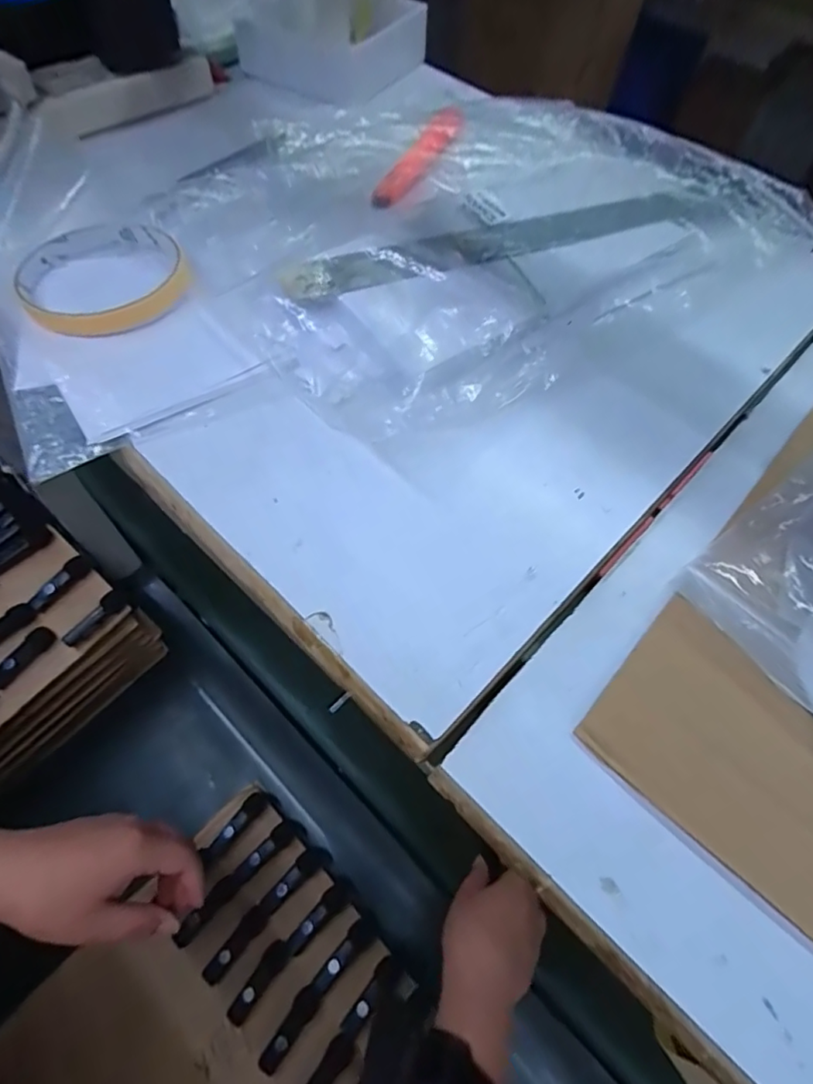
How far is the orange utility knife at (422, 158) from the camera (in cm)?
35.9
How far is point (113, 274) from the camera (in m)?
0.279
